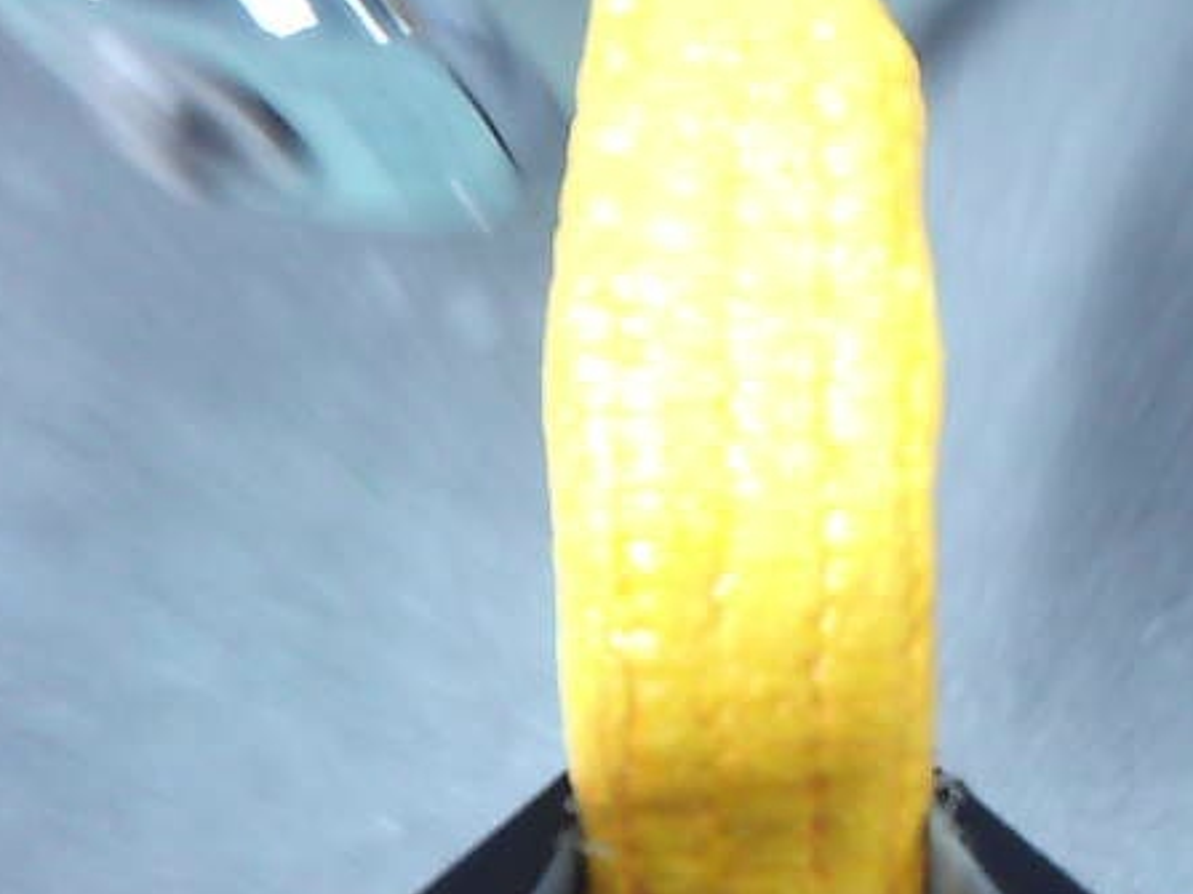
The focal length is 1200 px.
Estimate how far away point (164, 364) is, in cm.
31.3
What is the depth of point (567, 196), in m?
0.107
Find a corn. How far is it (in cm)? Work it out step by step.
Pixel: (740, 401)
Opposite edges: (559, 573), (932, 573)
Span in pixels = 932 - 559 = 373 px
Physical span ≈ 3.4 cm
Distance from the camera = focal length * physical span / span in pixels = 1200 * 3.4 / 373 = 10.9 cm
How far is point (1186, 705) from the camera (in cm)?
27.8
